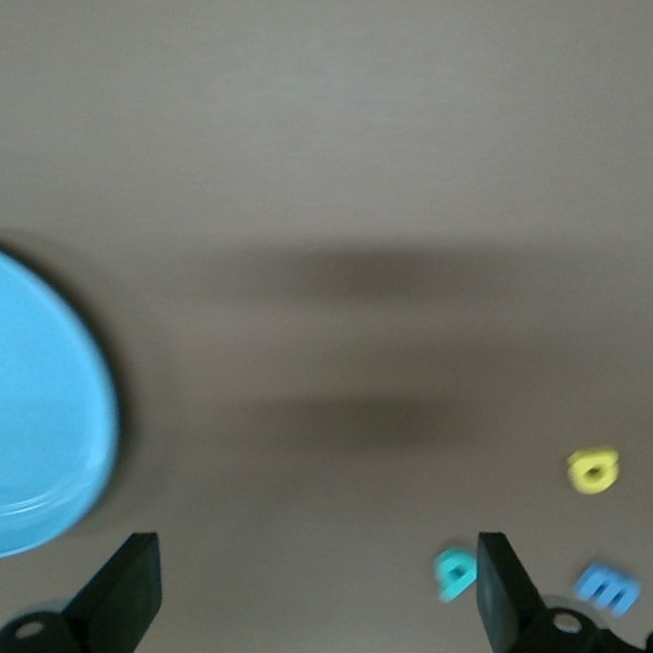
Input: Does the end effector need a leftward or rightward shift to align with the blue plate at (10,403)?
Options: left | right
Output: left
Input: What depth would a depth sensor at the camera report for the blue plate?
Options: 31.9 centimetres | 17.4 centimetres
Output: 31.9 centimetres
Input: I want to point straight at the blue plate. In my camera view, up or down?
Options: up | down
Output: up
